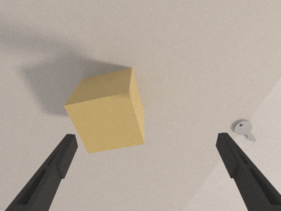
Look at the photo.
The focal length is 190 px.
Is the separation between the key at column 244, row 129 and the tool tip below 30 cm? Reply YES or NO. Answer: YES
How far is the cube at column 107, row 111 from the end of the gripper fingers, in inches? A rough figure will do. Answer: 2 in
